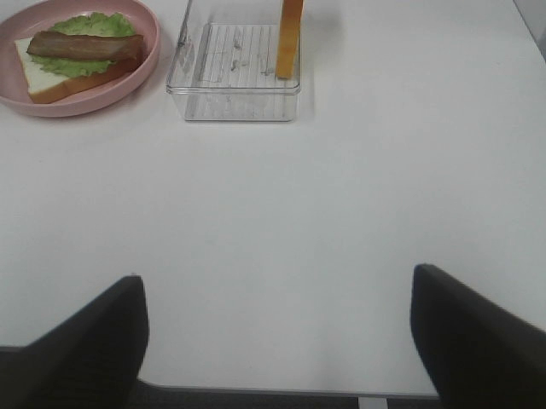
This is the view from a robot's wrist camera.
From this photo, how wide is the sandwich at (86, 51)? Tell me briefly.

The sandwich at (86, 51) is approximately 13 cm in width.

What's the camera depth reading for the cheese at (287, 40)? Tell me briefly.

Relative to the camera, the cheese at (287, 40) sits at a depth of 44 cm.

